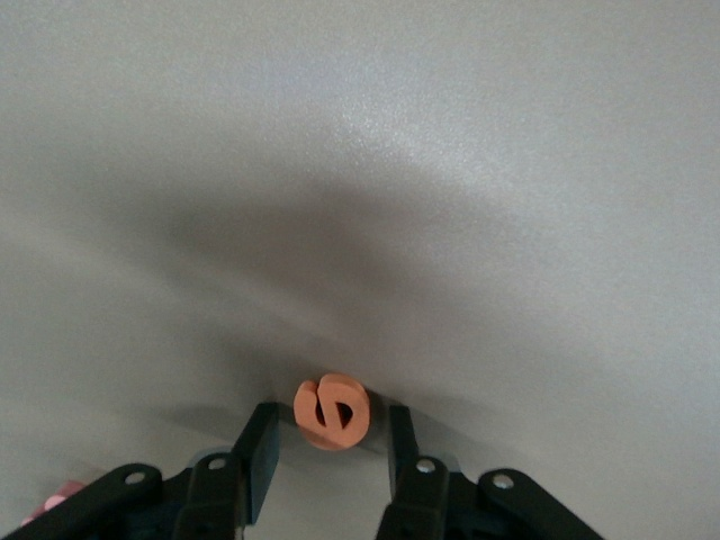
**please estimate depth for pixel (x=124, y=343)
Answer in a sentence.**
Looking through the camera, pixel (x=124, y=343) is about 15.0 centimetres away.

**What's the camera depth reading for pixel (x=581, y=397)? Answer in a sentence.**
The camera is separated from pixel (x=581, y=397) by 15.3 centimetres.

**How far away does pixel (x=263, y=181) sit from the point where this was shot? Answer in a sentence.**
The distance from the camera to pixel (x=263, y=181) is 13.9 centimetres.

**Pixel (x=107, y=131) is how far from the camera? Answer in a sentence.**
Pixel (x=107, y=131) has a depth from the camera of 13.6 centimetres.

